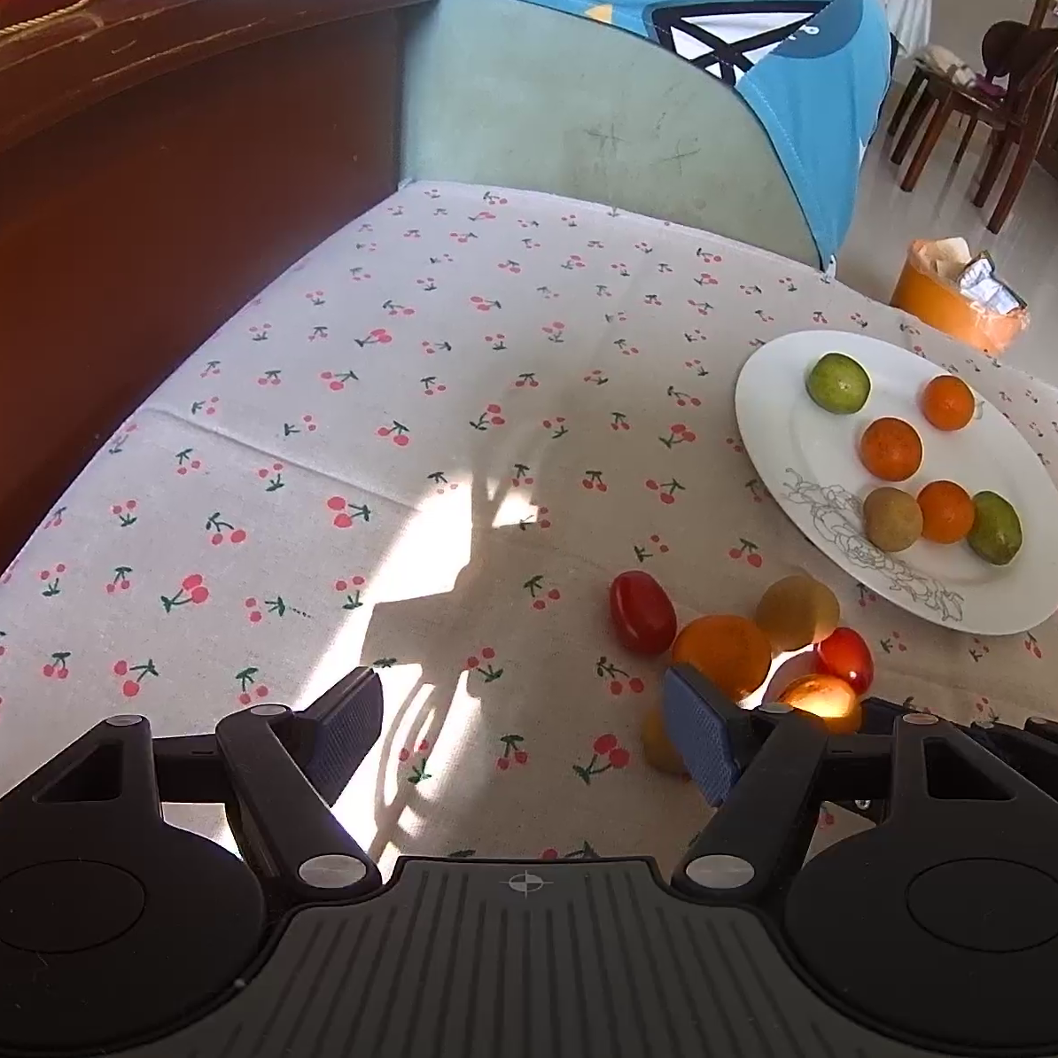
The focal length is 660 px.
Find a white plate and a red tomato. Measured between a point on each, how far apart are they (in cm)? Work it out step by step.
White plate: at (800, 447), depth ≈ 29.7 cm
Red tomato: at (642, 611), depth ≈ 21.8 cm
Offset in the image plane ≈ 11.2 cm
Depth offset = 29.7 - 21.8 = 7.9 cm
Distance = √(offset in the image plane² + depth offset²) = √(11.2² + 7.9²) = 13.7 cm
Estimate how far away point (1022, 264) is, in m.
1.571
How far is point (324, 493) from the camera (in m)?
0.249
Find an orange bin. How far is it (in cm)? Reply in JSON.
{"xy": [928, 296], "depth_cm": 71.2}
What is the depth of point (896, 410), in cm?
33.1
